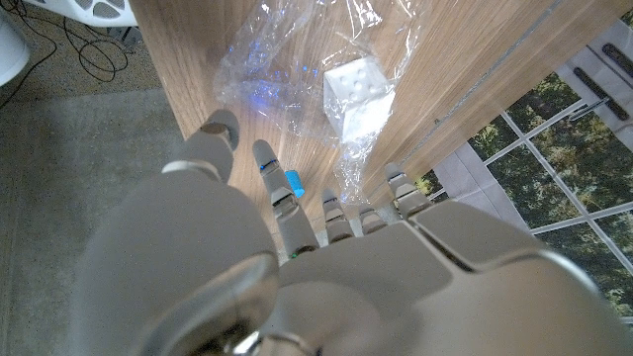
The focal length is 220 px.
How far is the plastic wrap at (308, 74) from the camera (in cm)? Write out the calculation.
True span ≈ 15.0 cm
Edges: (229, 47), (390, 104)
Span in pixels = √((390 − 229)² + (104 − 47)²) = 171 px
Distance from the camera = focal length × true span ÷ span in pixels = 220 × 15.0 ÷ 171 = 19.3 cm
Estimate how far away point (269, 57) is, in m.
0.188
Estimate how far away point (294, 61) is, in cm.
20.1
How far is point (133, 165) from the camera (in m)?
0.899
